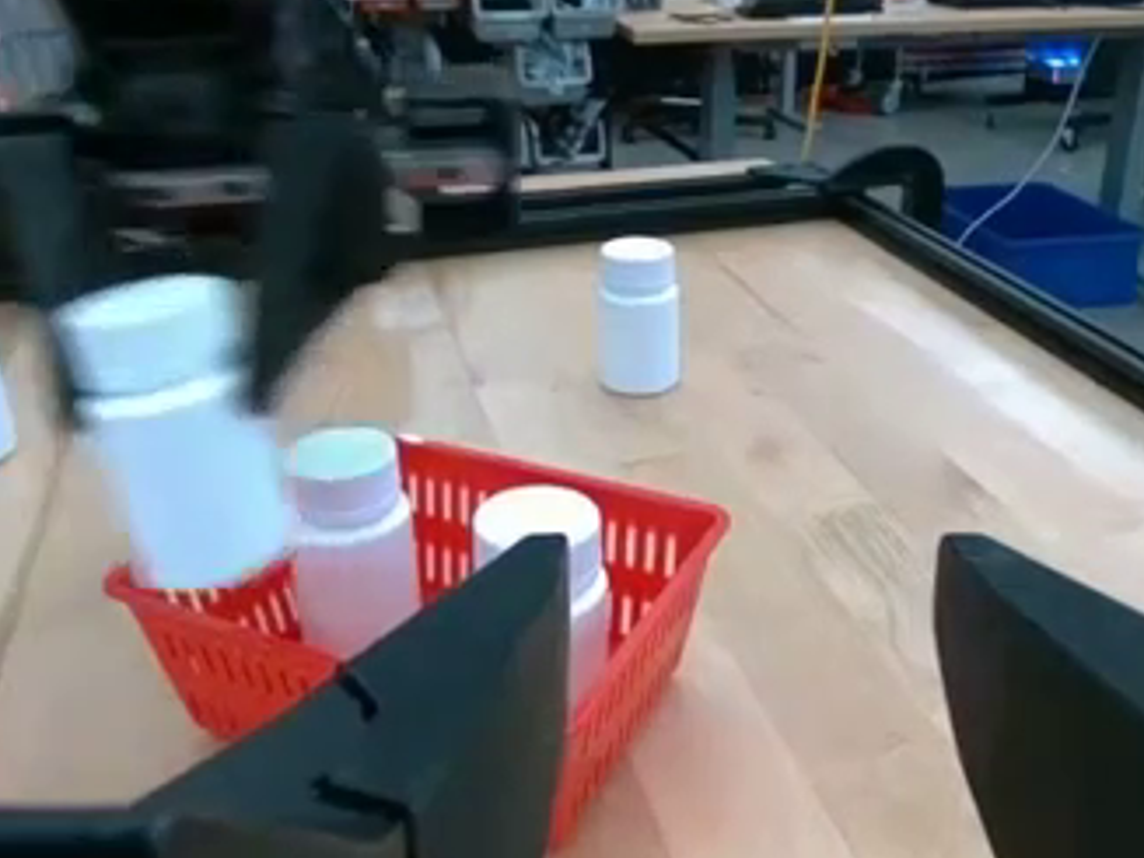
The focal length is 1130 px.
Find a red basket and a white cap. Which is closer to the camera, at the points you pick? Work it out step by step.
Red basket: at (239, 663), depth ≈ 29.6 cm
White cap: at (148, 330), depth ≈ 26.1 cm
Compare the depths: 26.1 < 29.6
Closer to the camera: white cap
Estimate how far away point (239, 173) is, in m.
0.295
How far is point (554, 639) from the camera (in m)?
0.090
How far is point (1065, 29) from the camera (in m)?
2.423
